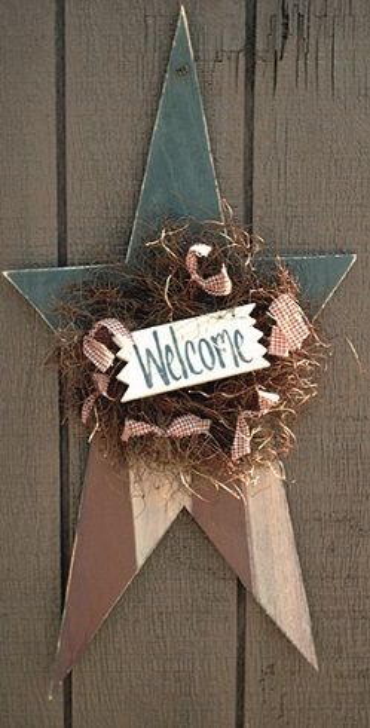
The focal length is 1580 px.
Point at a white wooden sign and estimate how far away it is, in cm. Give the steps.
Pixel: (190, 352)
Endpoints: (119, 372), (262, 335)
Apparent size = sqrt((262 - 119)**2 + (372 - 335)**2) = 148 px
Real size ~ 14.6 cm
Distance from the camera = focal length * real size / apparent size = 1580 * 14.6 / 148 = 155.9 cm
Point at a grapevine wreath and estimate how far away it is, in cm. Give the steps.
Pixel: (199, 407)
Endpoints: (95, 271), (291, 443)
Apparent size = sqrt((291 - 95)**2 + (443 - 271)**2) = 261 px
Real size ~ 26.3 cm
Distance from the camera = focal length * real size / apparent size = 1580 * 26.3 / 261 = 159.2 cm
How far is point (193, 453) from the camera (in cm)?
159.5
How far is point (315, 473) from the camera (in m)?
1.650
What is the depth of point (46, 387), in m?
1.639
